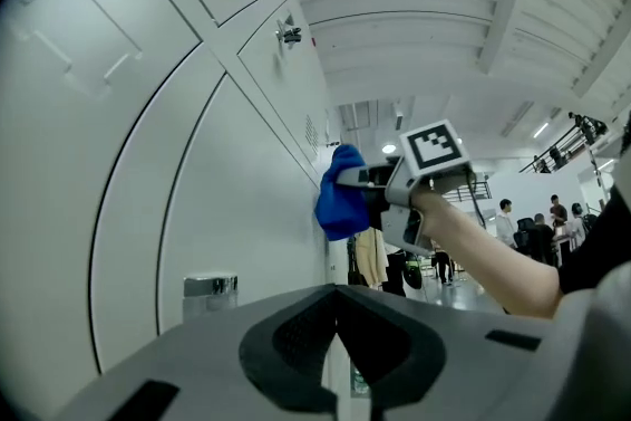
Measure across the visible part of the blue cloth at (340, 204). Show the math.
True size ≈ 14.5 cm
Opposite edges: (337, 149), (343, 238)
Size in the image = √((343 − 337)² + (238 − 149)²) = 89 px
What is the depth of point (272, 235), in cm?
15.9
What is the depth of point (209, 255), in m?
0.086
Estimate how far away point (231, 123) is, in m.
0.113
